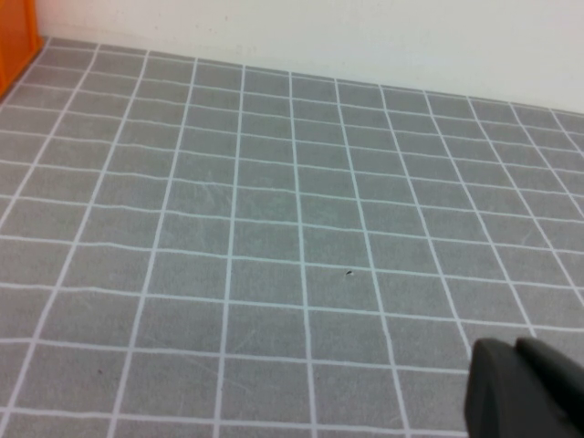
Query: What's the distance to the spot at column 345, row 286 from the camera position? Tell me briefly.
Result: From the lens, the spot at column 345, row 286 is about 37.5 centimeters away.
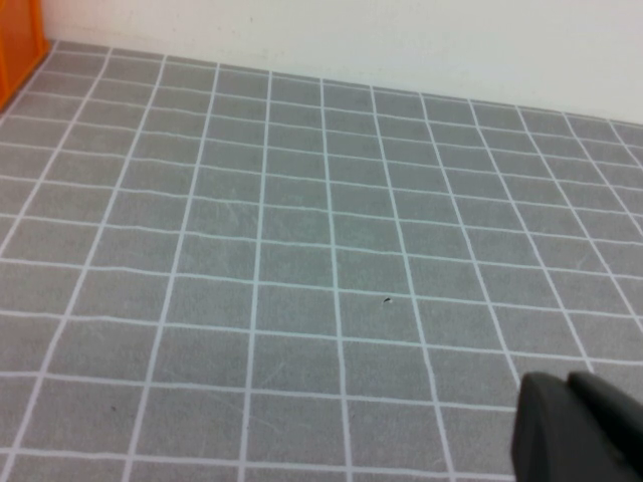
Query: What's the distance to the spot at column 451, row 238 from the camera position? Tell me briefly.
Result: From the lens, the spot at column 451, row 238 is about 44.5 centimeters away.
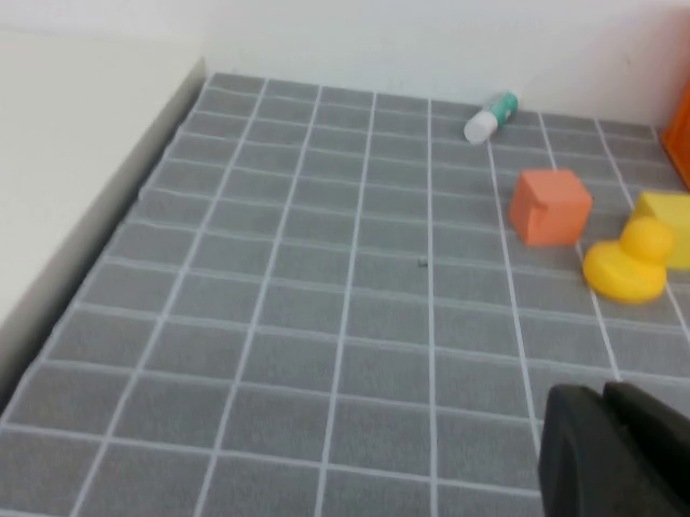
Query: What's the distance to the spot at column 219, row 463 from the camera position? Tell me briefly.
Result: From the lens, the spot at column 219, row 463 is about 30.6 centimeters away.
